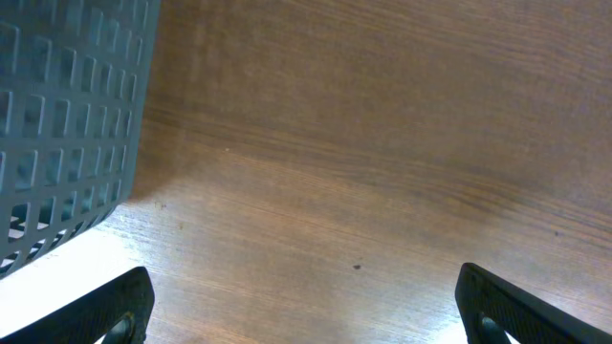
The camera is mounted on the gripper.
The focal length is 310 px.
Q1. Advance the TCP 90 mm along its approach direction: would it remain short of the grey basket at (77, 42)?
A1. yes

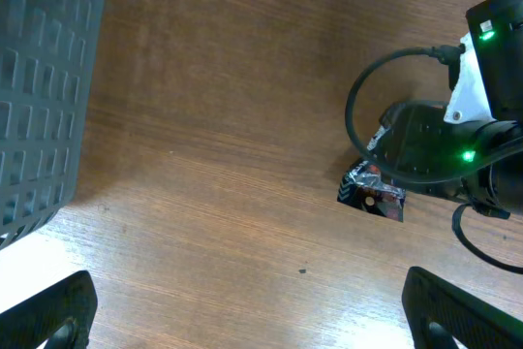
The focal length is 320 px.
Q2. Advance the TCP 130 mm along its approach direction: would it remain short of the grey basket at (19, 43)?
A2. yes

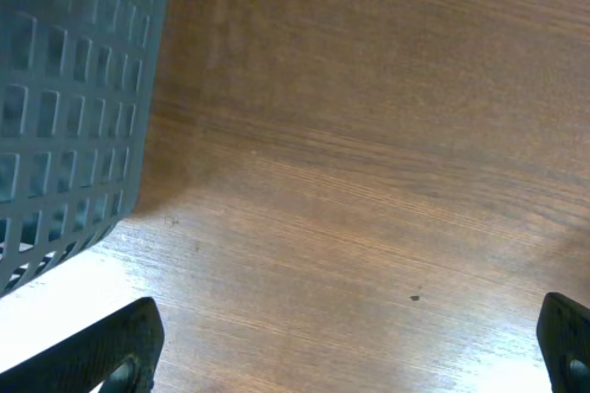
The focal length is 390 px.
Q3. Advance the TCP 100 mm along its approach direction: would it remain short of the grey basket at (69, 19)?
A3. yes

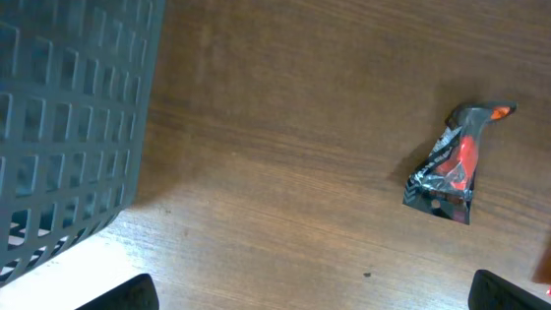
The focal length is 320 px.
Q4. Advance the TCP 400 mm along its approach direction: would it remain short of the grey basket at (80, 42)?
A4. no

